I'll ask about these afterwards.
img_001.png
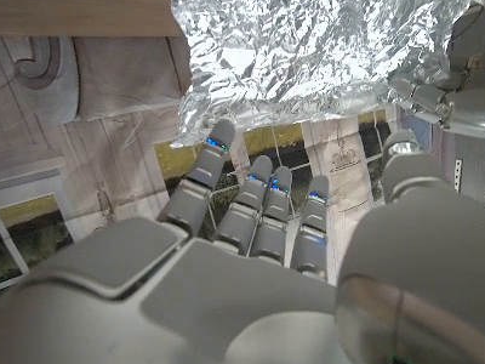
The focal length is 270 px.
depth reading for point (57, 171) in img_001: 55.8 cm
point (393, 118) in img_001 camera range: 77.3 cm
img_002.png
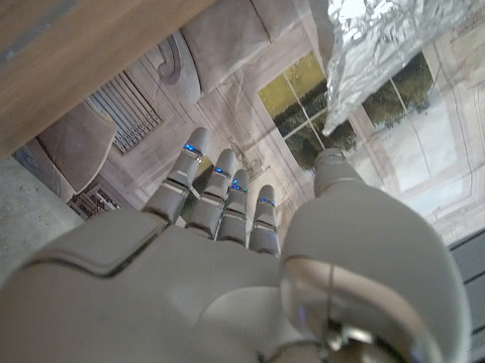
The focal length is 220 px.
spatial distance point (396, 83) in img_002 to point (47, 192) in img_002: 89.6 cm
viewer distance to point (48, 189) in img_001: 55.8 cm
